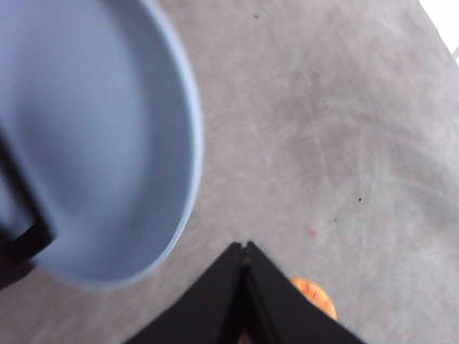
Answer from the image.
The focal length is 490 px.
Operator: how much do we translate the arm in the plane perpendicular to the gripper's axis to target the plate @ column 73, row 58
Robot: left 10.9 cm, then up 2.1 cm
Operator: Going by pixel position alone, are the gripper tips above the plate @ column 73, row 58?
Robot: no
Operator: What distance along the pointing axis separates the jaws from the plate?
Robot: about 21.6 cm
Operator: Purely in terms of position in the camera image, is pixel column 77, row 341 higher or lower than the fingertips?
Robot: lower
